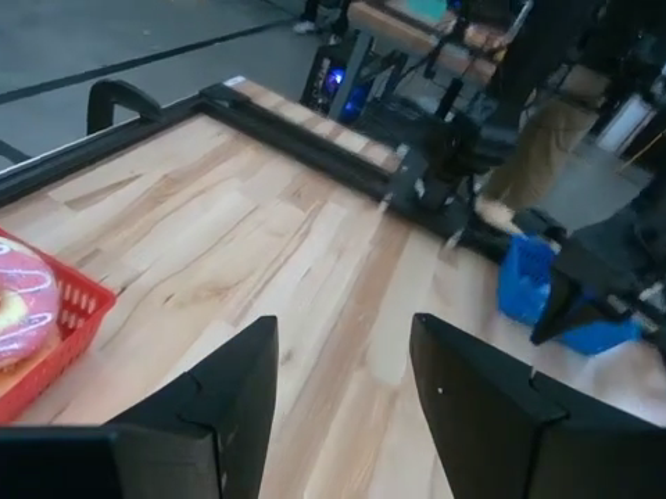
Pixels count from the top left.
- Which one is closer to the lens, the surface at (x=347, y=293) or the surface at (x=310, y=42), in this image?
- the surface at (x=347, y=293)
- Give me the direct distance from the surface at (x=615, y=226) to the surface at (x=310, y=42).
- approximately 4436 millimetres
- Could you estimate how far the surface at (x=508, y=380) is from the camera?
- approximately 72 millimetres
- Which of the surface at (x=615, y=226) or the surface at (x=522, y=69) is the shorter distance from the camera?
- the surface at (x=615, y=226)
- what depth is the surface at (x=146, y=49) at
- approximately 2917 millimetres
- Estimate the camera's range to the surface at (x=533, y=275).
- approximately 621 millimetres
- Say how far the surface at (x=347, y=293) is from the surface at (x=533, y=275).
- approximately 288 millimetres
